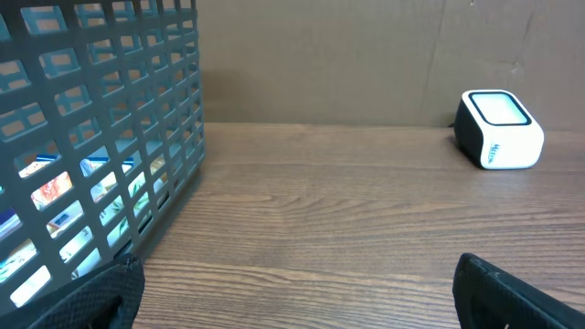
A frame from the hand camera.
Operator: Compute the distance from the fingertips to the basket at (x=102, y=140). Give it in centimetres.
Robot: The fingertips are 18.0 cm from the basket at (x=102, y=140).
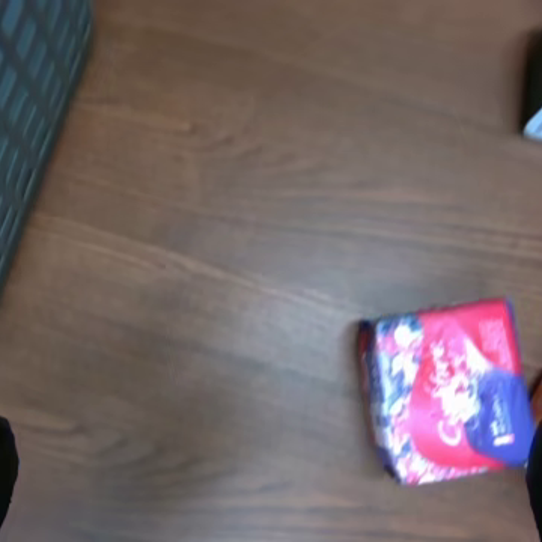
Operator: Compute the distance from the fingertips to the packet at (x=444, y=389). Give it in centimetres.
Robot: The fingertips are 32.4 cm from the packet at (x=444, y=389).
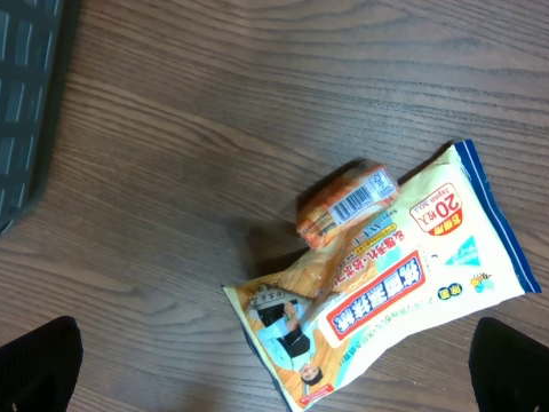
Operator: Compute the distance from the fingertips to the packet at (x=423, y=263). Give it in centimetres.
Robot: The fingertips are 22.2 cm from the packet at (x=423, y=263).
